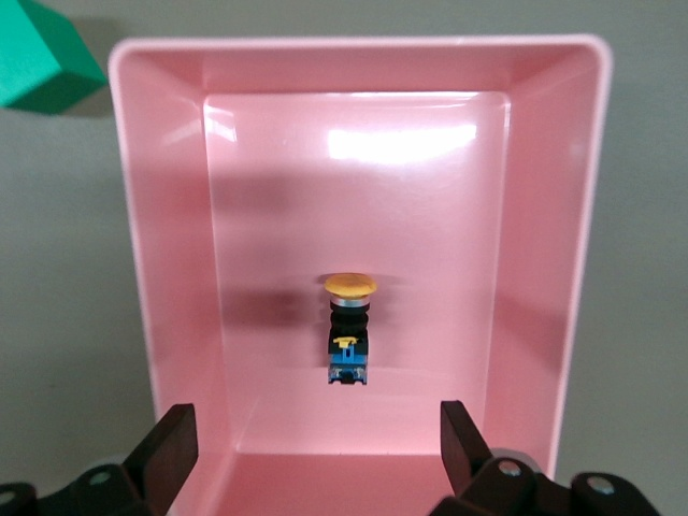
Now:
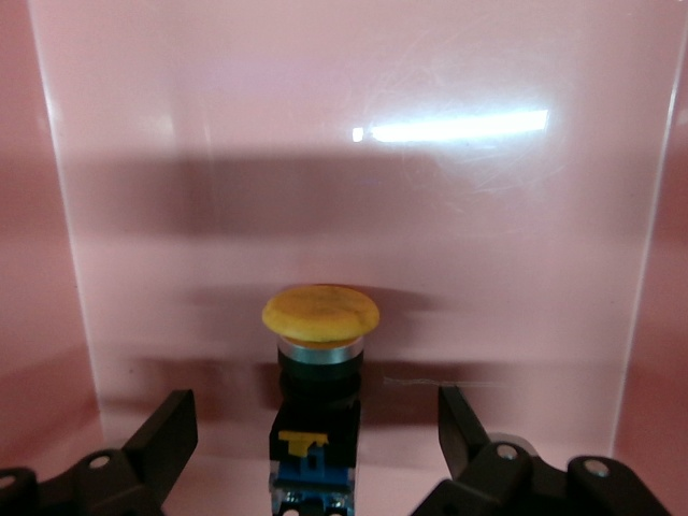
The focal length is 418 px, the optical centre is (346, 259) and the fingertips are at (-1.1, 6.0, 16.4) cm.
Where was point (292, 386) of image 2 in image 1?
[337, 317]
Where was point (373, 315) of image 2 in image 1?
[374, 285]
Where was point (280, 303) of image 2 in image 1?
[331, 277]
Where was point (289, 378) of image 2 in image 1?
[336, 314]
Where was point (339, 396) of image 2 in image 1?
[361, 320]
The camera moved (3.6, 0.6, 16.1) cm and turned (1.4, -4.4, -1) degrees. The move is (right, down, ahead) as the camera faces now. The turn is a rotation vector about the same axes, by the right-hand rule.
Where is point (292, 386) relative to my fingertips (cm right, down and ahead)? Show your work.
Same point in image 1: (337, 317)
Lens distortion: small
Without the rotation = (337, 317) rotated by (-1.4, 4.4, 1) degrees = (368, 328)
Parallax in x = 368 - 292 = 76 px
Pixels from centre = 368 - 346 = 22 px
Depth = (focal length · move right - pixels from centre · move ahead) / parallax = (418 · 3.6 - 22 · 16.1) / 76 = (1504.8 - 354.2) / 76 = 1150.6 / 76 = 15.1 cm
Right of the camera = (x - centre x) · depth / focal length = (292 - 346) · 15.1 / 418 = -2.0 cm
Down from the camera = (y - centre y) · depth / focal length = (386 - 259) · 15.1 / 418 = 4.6 cm
Offset = (right, down, depth) - fingertips = (-2.0, 4.6, 15.1) - (-1.1, 6.0, 16.4) = (-0.9, -1.4, -1.3) cm
Would closing now pinch that exact spot? maybe
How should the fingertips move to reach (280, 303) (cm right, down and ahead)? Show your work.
Same point in image 1: (331, 277)
Lens distortion: small
Without the rotation = (331, 277) rotated by (-1.4, 4.4, 1) degrees = (363, 287)
Parallax in x = 363 - 280 = 83 px
Pixels from centre = 363 - 346 = 17 px
Depth = (focal length · move right - pixels from centre · move ahead) / parallax = (418 · 3.6 - 17 · 16.1) / 83 = (1504.8 - 273.7) / 83 = 1231.1 / 83 = 14.8 cm
Right of the camera = (x - centre x) · depth / focal length = (280 - 346) · 14.8 / 418 = -2.3 cm
Down from the camera = (y - centre y) · depth / focal length = (303 - 259) · 14.8 / 418 = 1.6 cm
Offset = (right, down, depth) - fingertips = (-2.3, 1.6, 14.8) - (-1.1, 6.0, 16.4) = (-1.2, -4.4, -1.6) cm
Would closing now pinch that exact spot? no
